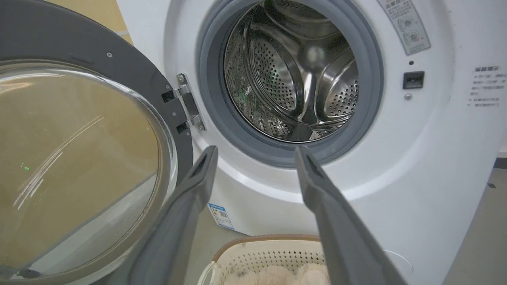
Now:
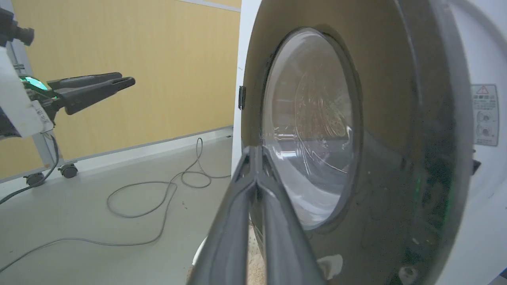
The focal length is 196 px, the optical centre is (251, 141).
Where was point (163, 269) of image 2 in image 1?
out of view
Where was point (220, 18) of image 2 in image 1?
hidden
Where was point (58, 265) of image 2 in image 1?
out of view
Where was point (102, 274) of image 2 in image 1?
out of view
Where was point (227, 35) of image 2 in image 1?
hidden
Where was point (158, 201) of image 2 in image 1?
hidden
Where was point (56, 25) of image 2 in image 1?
out of view
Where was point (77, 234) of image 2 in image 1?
out of view
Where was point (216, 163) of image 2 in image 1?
hidden
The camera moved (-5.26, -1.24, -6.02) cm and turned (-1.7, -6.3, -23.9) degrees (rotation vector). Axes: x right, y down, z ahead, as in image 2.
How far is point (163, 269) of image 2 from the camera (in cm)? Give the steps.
Same point in image 1: out of view, so can't triangulate
Estimated depth ~ 55.7 cm
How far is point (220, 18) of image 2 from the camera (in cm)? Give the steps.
Same point in image 1: hidden, so can't triangulate
Estimated depth ~ 101.8 cm
